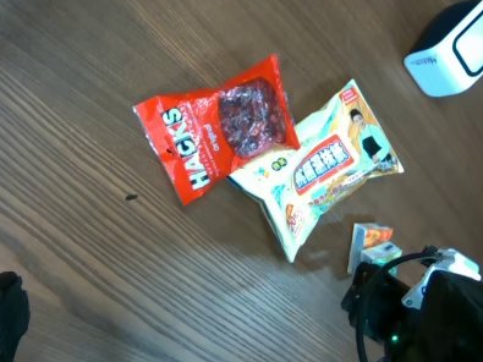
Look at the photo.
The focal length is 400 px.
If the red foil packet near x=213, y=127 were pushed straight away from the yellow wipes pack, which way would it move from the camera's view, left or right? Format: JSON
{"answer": "left"}

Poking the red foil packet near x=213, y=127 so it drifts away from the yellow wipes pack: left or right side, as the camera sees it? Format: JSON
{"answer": "right"}

